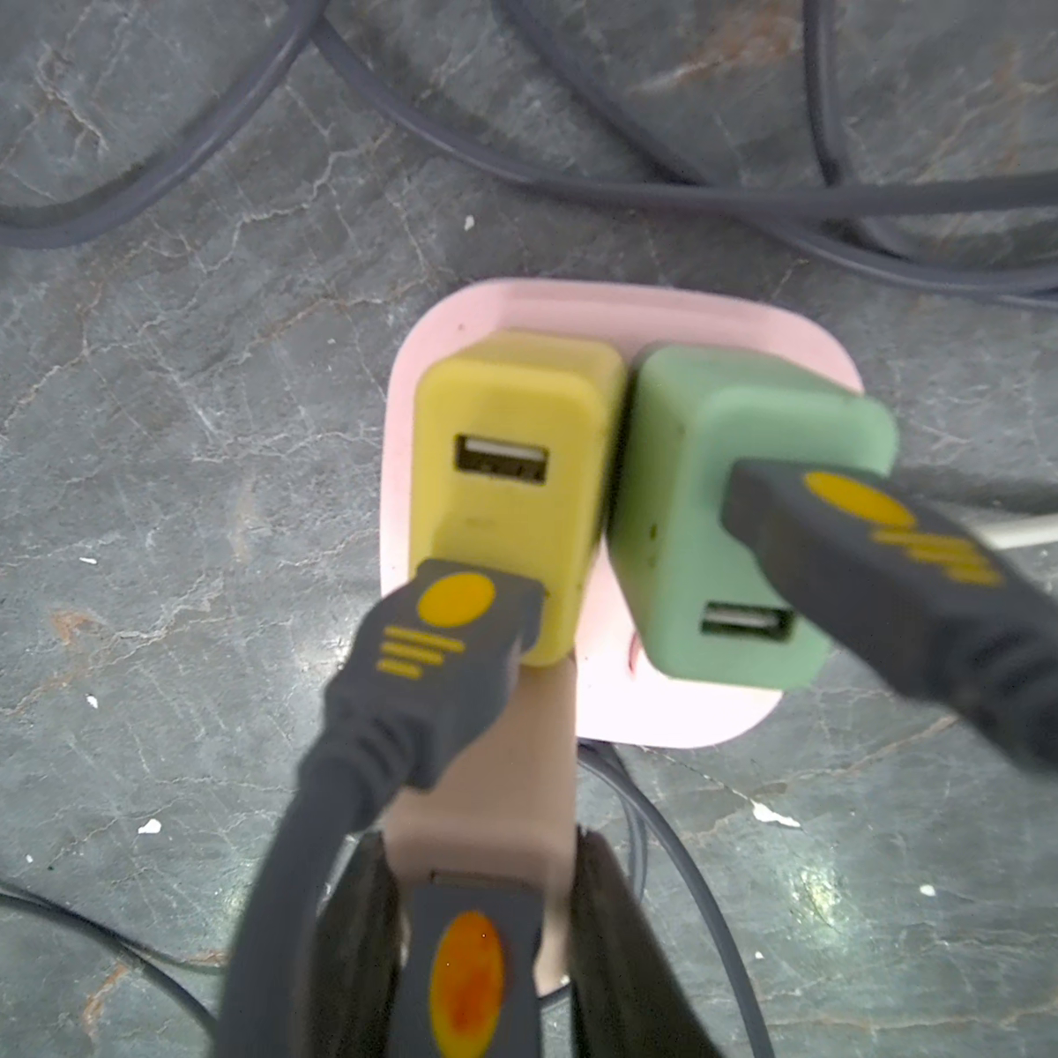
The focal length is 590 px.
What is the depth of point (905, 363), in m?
0.14
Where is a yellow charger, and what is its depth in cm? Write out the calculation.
Pixel: (519, 402)
Edge pixels: (411, 478), (603, 510)
Span in the image = √((603 − 411)² + (510 − 478)²) = 195 px
True span ≈ 2.7 cm
Distance = focal length × true span / span in the image = 590 × 2.7 / 195 = 8.2 cm
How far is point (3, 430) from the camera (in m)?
0.17
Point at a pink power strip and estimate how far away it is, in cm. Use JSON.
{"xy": [637, 707], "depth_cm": 14.1}
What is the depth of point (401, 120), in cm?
12.8
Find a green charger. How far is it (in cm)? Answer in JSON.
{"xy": [719, 406], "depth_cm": 7.6}
